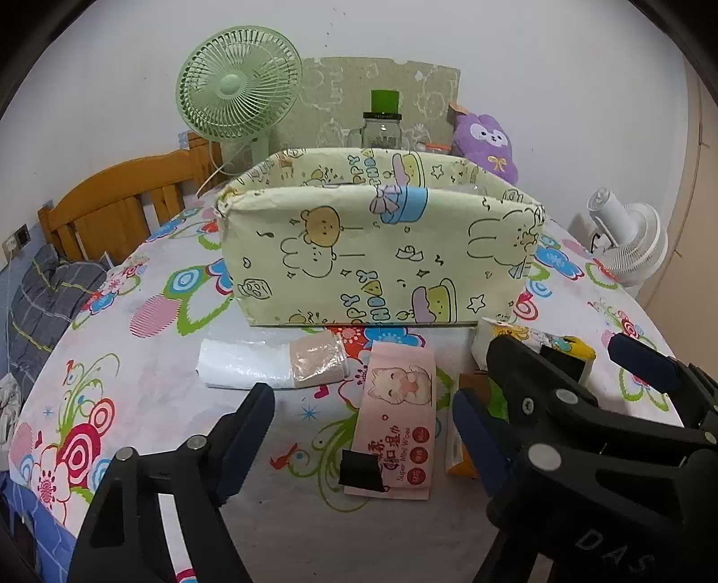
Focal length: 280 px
How far away does pixel (377,350) sit from the point where this was shot? Answer in centimetres. Round it. -> about 17 cm
How far away does the green cap near (385,102) sit from the point where this was shot? Answer in centimetres. Round it. -> about 39 cm
How far away does pixel (151,315) sit from the point where this was shot? Answer in centimetres. Round it. -> about 20 cm
How far away does the pale yellow cartoon-print box near (377,251) sit from the point where this was shot? Answer in centimetres. Round it. -> about 15 cm
How far away does pixel (203,286) sit from the point where this was shot? Answer in centimetres. Round it. -> about 23 cm
How far away does pixel (466,402) sit from the point where this was shot? Answer in centimetres. Round it. -> about 9 cm
